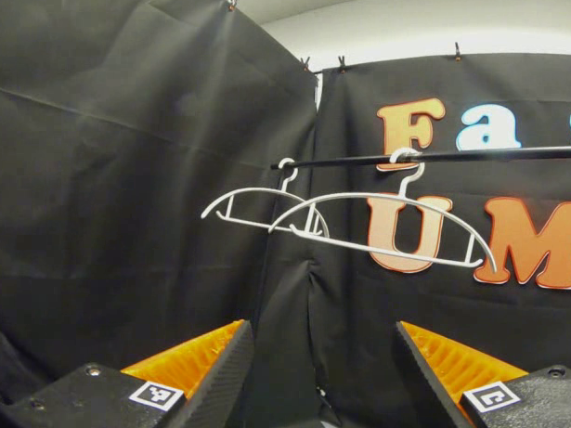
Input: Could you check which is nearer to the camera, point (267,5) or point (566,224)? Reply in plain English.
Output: Point (566,224), I think.
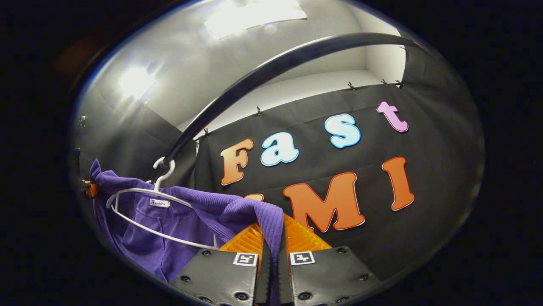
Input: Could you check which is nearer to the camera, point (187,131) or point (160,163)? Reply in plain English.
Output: Point (187,131), I think.
